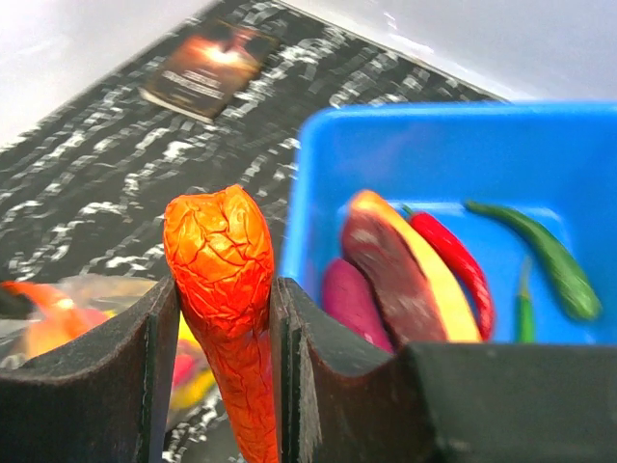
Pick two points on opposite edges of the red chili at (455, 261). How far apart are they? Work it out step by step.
Actual span ≈ 12.8 cm
Edge pixels: (424, 212), (494, 323)
Span in pixels = √((494 − 424)² + (323 − 212)²) = 131 px
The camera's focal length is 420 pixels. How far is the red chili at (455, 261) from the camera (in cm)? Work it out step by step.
Depth = focal length × actual span ÷ span in pixels = 420 × 12.8 ÷ 131 = 41.0 cm
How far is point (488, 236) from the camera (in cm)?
44.9
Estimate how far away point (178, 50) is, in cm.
71.5
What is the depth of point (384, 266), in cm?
43.2
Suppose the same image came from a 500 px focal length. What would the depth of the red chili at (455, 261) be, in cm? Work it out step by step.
Depth = focal length × actual span ÷ span in pixels = 500 × 12.8 ÷ 131 = 48.9 cm
